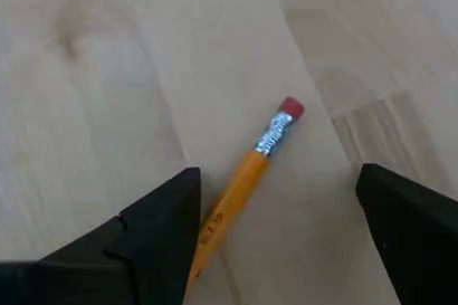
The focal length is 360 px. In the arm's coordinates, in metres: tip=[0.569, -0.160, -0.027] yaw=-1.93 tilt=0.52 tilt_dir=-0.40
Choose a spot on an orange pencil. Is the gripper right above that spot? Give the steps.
Orange pencil: pixel (245, 173)
Where the gripper would land: (279, 178)
Gap right in the picture ≈ -0.010 m
Gap up in the picture ≈ 0.002 m
Picture right, in the arm's axes = (cos(yaw), sin(yaw)) = (cos(-1.93), sin(-1.93)) = (-0.352, -0.936)
Picture up, in the arm's axes = (-sin(yaw), cos(yaw)) = (0.936, -0.352)
Move = gap right × picture right + gap up × picture up = -0.010 × (-0.352, -0.936) + 0.002 × (0.936, -0.352) = (0.005, 0.009) m
New position = tip + move = (0.569, -0.160) + (0.005, 0.009) = (0.574, -0.151) m
Length of the move = √(0.005² + 0.009²) = 0.010 m
Lined up (within 0.02 m)? 0.010 < 0.02, so yes
